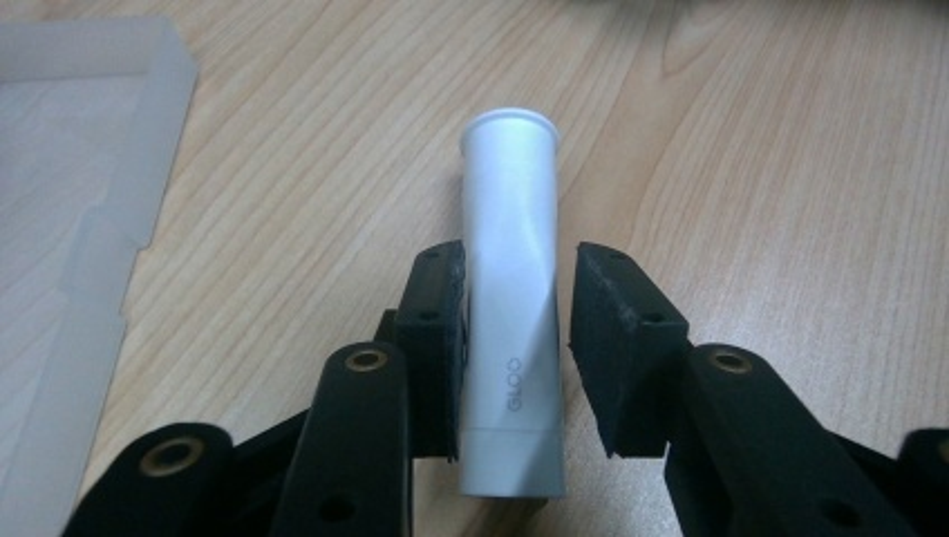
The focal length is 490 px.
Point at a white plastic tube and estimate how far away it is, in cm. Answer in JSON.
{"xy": [511, 406], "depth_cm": 8.1}
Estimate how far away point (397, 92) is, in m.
0.159
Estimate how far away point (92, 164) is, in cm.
14.7
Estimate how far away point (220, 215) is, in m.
0.138
